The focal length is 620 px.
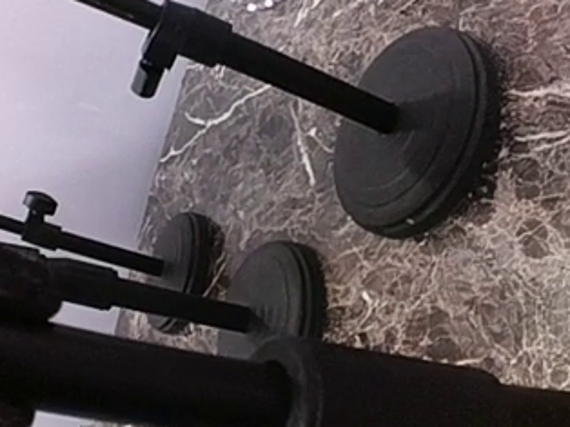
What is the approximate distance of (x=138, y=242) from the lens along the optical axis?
72.1 centimetres

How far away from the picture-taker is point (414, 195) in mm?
283

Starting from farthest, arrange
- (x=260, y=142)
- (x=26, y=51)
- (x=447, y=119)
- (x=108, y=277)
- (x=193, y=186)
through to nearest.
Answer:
1. (x=26, y=51)
2. (x=193, y=186)
3. (x=260, y=142)
4. (x=108, y=277)
5. (x=447, y=119)

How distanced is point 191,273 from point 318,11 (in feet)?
0.767

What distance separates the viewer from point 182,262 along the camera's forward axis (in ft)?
1.711

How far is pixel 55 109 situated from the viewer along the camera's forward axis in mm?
716

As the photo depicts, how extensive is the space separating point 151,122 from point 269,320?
0.474 meters

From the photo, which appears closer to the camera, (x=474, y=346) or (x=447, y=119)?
(x=474, y=346)

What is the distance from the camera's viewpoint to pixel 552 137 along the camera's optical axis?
24.2cm

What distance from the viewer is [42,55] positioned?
0.705m

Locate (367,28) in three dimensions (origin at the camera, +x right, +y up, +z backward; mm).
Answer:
(54, 121, -394)

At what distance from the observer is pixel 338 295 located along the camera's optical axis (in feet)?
1.131

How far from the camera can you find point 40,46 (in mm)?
704

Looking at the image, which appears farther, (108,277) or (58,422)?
(58,422)

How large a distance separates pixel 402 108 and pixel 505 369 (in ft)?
0.460

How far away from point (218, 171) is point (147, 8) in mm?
305

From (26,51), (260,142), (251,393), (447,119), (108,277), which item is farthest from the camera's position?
(26,51)

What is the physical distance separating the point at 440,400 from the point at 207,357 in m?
0.034

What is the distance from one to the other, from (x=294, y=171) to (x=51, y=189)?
1.339 ft

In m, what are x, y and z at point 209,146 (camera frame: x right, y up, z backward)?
(-0.072, 0.064, -0.589)

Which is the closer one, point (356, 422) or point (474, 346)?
point (356, 422)

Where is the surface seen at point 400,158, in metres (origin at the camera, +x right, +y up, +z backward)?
(0.056, 0.026, -0.298)

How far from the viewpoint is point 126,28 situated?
755 mm
